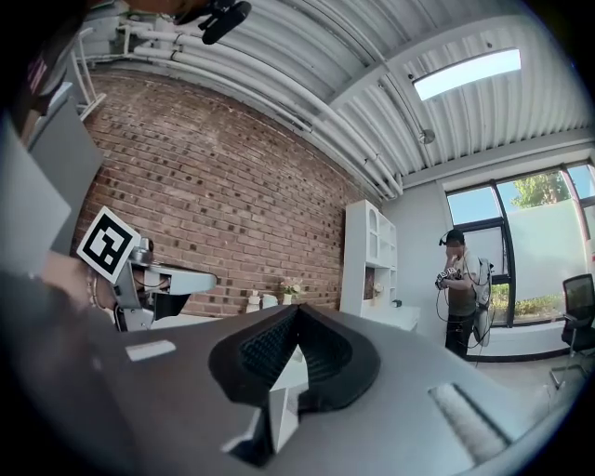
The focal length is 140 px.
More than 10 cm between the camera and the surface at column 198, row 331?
No.
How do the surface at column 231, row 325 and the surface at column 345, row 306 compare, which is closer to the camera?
The surface at column 231, row 325.
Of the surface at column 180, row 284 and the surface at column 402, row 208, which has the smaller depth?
The surface at column 180, row 284.
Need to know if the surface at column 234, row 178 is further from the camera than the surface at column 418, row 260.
No.
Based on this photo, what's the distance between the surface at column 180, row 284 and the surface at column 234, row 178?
95.8 cm.
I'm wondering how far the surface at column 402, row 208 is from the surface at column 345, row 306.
194.4 cm.
